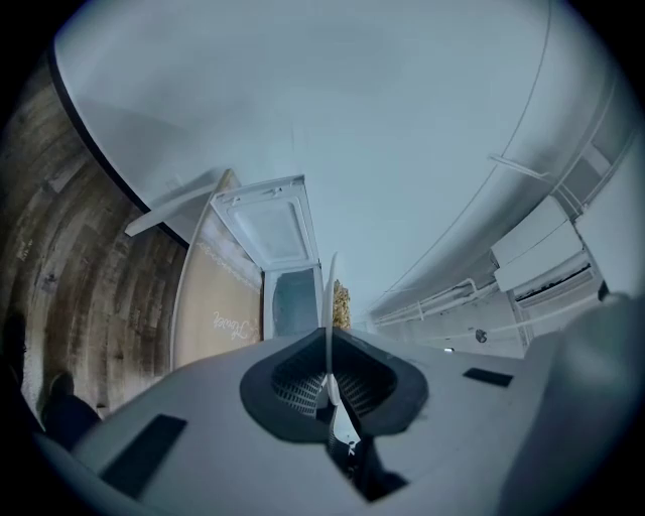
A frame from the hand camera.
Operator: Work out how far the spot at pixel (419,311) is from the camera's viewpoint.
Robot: 2662 mm.
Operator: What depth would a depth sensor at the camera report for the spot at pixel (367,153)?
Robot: 545 mm.
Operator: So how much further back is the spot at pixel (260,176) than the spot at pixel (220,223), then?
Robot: 229 mm.
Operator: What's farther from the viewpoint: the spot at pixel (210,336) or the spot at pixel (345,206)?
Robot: The spot at pixel (345,206).
